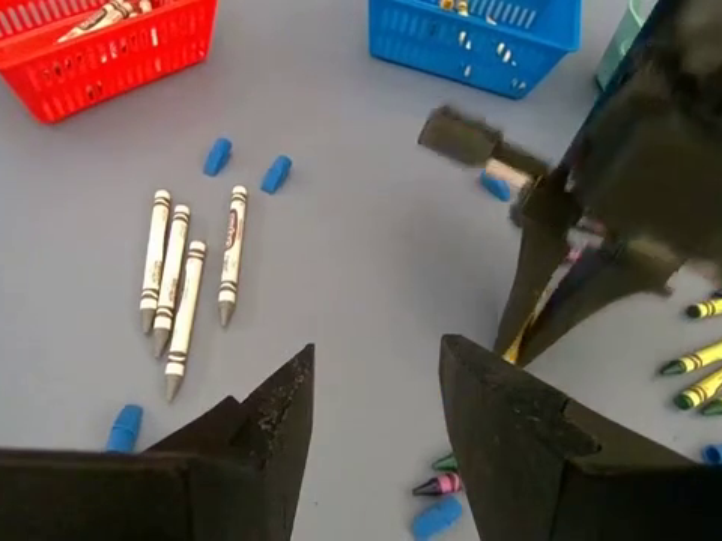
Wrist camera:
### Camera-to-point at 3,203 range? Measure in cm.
26.3 cm

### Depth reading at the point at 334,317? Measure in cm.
26.7 cm

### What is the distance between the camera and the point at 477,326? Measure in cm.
28.1 cm

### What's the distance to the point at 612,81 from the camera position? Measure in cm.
22.1 cm

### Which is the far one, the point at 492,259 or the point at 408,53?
the point at 408,53

